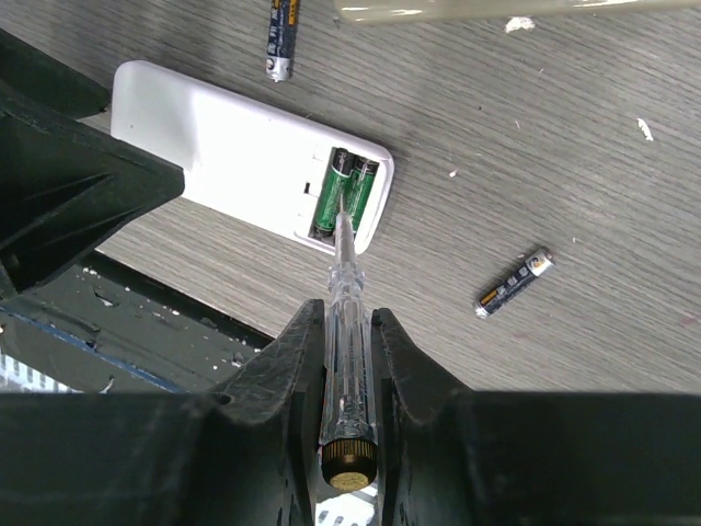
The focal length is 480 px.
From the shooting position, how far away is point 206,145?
0.214 metres

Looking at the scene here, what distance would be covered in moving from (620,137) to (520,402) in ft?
0.623

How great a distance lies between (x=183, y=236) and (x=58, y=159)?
105 millimetres

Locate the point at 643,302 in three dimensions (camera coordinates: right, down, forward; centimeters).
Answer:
(13.3, 1.8, 21.0)

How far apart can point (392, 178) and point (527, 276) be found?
7.5 centimetres

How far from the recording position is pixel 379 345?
0.108 m

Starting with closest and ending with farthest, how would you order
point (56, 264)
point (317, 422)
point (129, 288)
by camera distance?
point (317, 422), point (56, 264), point (129, 288)

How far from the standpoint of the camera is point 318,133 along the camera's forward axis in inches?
8.00

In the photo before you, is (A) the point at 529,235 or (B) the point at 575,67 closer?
(B) the point at 575,67

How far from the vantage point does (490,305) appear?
0.721ft

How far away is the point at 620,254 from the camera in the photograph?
0.671ft

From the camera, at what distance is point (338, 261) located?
16.5 centimetres

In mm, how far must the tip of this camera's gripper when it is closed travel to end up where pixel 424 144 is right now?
96

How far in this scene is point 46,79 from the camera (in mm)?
210

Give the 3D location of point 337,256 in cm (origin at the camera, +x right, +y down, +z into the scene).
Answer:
(-0.4, -0.2, 16.9)

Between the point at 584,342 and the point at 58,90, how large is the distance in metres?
0.272

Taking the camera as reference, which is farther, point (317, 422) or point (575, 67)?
point (575, 67)

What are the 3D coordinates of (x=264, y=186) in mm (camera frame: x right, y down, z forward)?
(-39, -35, 216)

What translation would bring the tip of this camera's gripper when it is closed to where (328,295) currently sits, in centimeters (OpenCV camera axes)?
(-1.1, 0.0, 10.3)

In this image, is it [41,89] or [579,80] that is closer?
[579,80]

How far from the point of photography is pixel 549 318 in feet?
0.739

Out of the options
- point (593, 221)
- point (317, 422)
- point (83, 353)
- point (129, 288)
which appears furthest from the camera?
point (83, 353)

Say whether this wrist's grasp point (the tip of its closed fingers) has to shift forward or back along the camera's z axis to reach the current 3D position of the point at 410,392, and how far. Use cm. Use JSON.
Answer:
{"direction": "back", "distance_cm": 7.0}

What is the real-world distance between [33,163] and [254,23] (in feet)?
0.352

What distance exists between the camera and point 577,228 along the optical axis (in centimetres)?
20.5

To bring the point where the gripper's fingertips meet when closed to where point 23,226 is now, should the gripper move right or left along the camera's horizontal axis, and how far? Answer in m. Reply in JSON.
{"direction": "left", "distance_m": 0.105}

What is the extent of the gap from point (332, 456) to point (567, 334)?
173 millimetres
